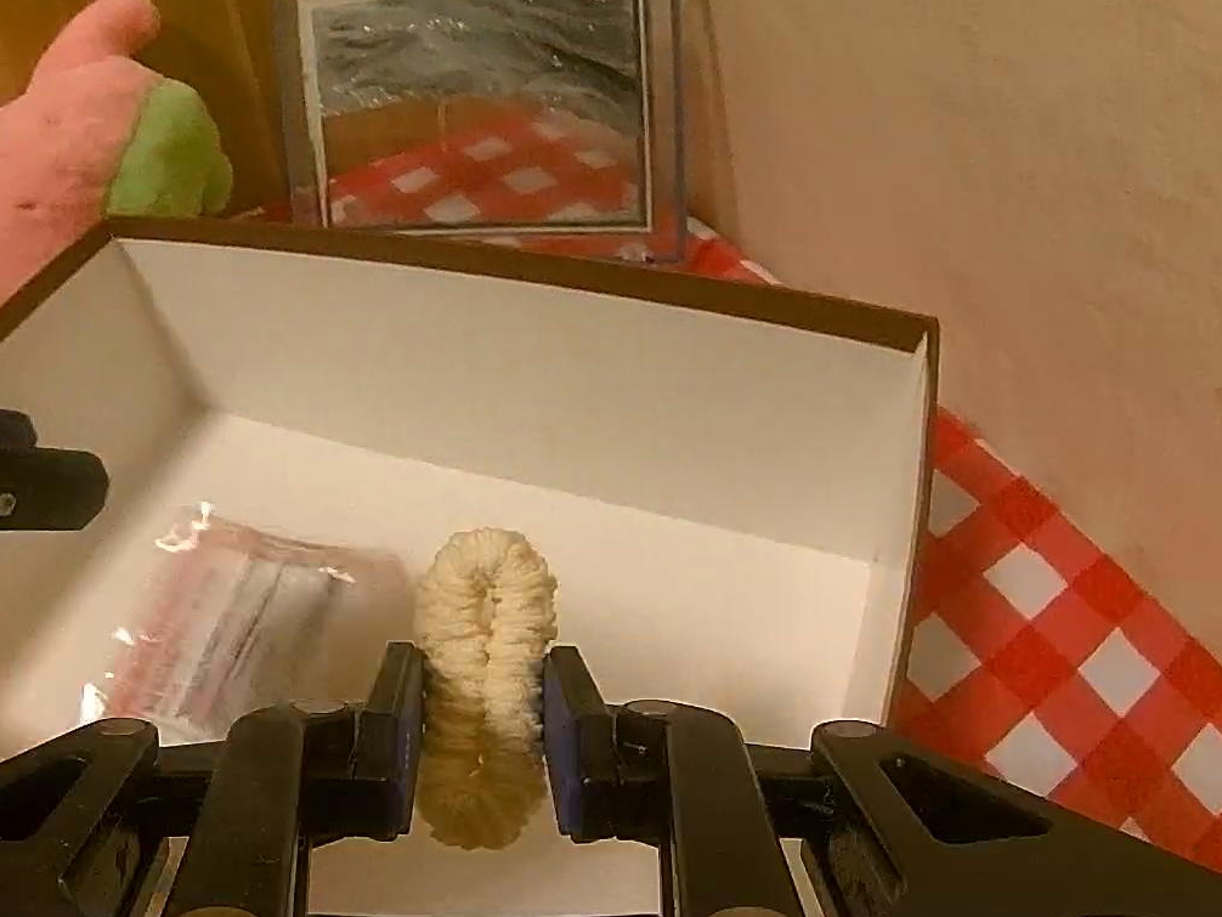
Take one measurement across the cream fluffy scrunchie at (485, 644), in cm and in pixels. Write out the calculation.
Physical span: about 5.1 cm
Opposite edges: (485, 527), (485, 849)
Span in the image = 849 - 527 = 322 px
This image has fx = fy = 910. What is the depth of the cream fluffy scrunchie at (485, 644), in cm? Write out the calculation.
Distance = focal length * physical span / span in the image = 910 * 5.1 / 322 = 14.4 cm
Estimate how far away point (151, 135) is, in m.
0.43
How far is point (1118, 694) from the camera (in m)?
0.26
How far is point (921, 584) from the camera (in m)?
0.31
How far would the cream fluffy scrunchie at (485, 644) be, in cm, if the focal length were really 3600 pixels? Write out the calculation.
Distance = focal length * physical span / span in the image = 3600 * 5.1 / 322 = 57.0 cm
